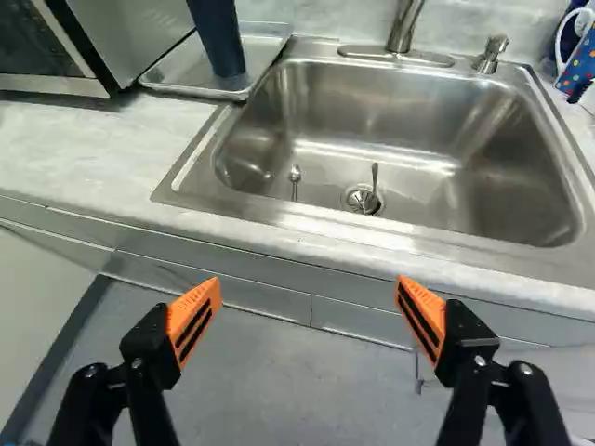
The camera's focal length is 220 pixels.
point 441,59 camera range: 47.2 cm.
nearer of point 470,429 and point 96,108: Point 470,429.
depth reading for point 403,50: 45.2 cm.
